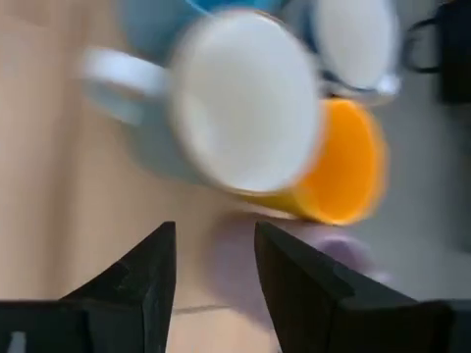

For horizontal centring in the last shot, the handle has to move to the right.
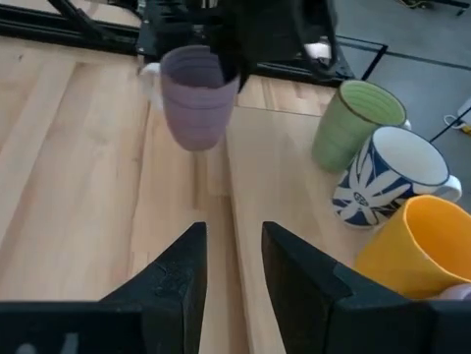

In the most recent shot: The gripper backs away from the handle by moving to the left.
